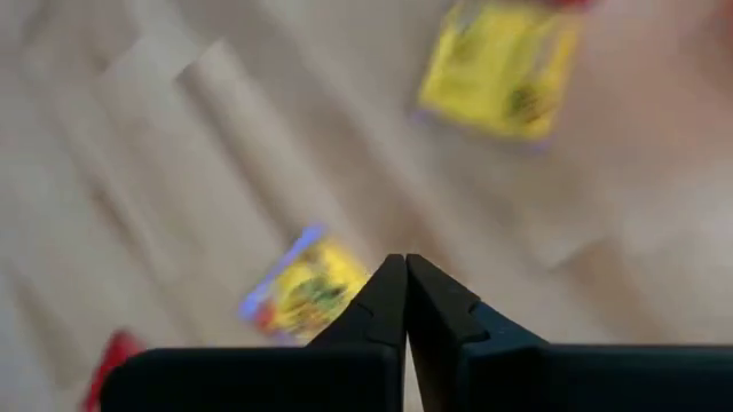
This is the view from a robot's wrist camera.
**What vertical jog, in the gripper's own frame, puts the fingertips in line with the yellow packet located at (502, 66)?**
Up: 5.6 cm.

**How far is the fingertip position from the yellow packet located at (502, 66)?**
15.7 cm.

